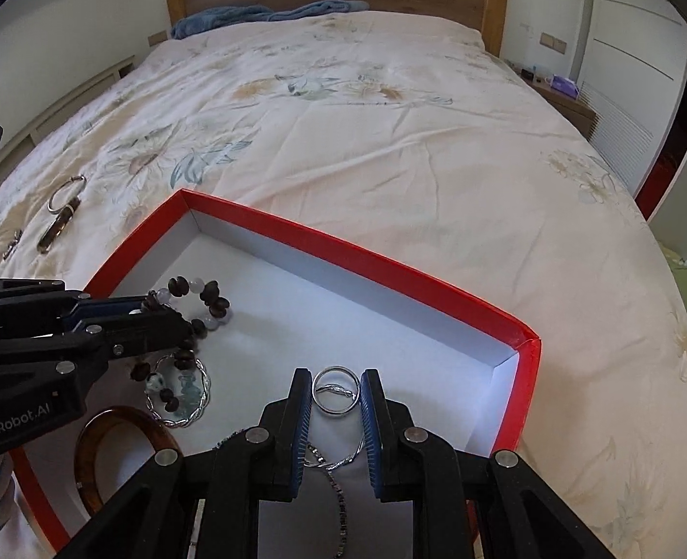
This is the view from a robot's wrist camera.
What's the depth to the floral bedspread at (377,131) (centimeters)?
23.9

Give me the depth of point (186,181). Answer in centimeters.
21.3

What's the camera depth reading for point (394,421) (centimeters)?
8.5

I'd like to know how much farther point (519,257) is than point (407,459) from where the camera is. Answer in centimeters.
8.2

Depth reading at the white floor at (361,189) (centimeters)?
19.0

